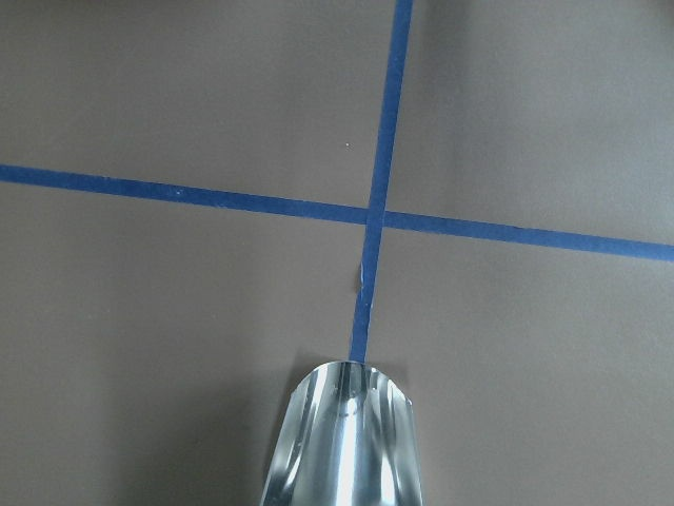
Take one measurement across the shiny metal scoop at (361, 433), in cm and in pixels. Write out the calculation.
Physical size: about 8.2 cm
Opposite edges: (280, 433), (414, 433)
Size in pixels = 414 - 280 = 134 px
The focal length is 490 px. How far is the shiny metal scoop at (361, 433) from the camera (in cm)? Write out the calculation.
Distance = focal length * physical size / size in pixels = 490 * 8.2 / 134 = 30.0 cm
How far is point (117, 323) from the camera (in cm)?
29.6
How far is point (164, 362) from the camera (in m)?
0.298
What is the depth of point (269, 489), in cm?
27.4
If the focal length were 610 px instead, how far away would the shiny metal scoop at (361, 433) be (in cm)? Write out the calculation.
Distance = focal length * physical size / size in pixels = 610 * 8.2 / 134 = 37.3 cm
